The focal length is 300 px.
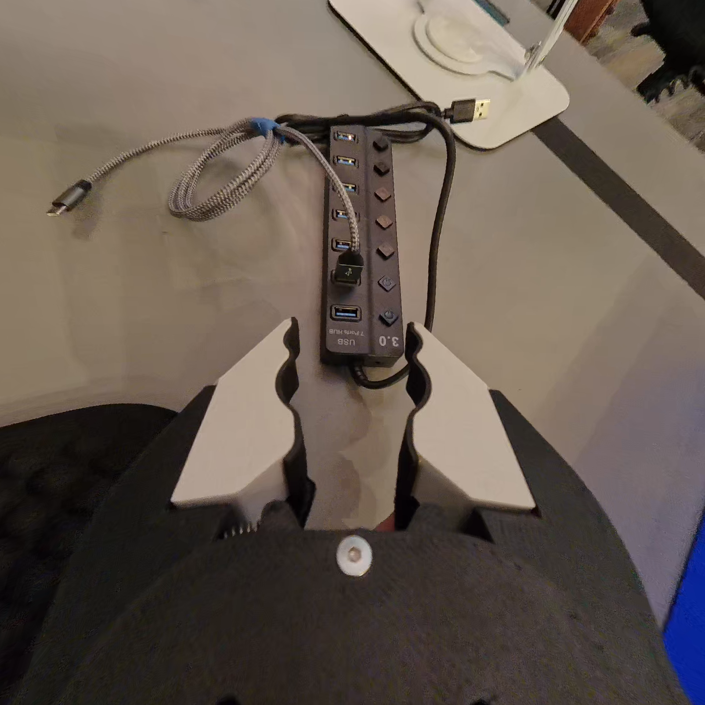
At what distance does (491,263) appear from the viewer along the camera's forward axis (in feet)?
0.73

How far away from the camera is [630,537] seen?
0.586ft

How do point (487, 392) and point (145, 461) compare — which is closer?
point (145, 461)

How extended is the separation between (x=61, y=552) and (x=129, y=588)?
4.20 inches

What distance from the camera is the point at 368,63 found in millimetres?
266

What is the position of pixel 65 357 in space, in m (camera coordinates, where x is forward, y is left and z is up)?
(0.151, 0.147, -0.003)

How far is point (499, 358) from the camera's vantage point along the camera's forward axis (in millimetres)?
200

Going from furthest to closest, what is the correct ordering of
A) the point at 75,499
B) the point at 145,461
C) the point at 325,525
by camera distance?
the point at 325,525, the point at 75,499, the point at 145,461

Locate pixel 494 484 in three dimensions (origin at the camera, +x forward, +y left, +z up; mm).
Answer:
(65, -31, -29)

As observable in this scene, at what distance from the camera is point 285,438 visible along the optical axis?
7.5 centimetres

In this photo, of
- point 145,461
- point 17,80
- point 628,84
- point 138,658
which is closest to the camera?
point 138,658

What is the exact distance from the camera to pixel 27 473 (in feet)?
0.39

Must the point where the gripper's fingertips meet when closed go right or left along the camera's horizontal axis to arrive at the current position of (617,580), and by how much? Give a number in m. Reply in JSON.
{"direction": "right", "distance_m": 0.045}

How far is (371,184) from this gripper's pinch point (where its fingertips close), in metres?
0.11

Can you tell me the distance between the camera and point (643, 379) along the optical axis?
21.7 cm

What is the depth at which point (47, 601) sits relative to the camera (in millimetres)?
109

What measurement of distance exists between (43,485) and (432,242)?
23.8cm

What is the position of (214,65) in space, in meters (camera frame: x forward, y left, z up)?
(0.230, 0.107, 0.223)

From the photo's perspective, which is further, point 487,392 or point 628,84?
point 628,84

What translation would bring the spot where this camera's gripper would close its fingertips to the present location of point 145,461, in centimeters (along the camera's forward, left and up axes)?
(-8.4, 4.9, -4.0)

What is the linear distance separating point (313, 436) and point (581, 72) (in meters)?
0.48

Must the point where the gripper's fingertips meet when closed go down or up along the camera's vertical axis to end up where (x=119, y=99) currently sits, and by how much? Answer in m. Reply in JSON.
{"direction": "up", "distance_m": 0.160}

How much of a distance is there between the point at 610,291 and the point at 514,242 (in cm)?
8.8

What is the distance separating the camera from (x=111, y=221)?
0.581 ft

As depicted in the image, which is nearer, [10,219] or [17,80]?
[10,219]

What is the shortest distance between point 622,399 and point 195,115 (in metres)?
0.36

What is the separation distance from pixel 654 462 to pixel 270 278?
280 mm
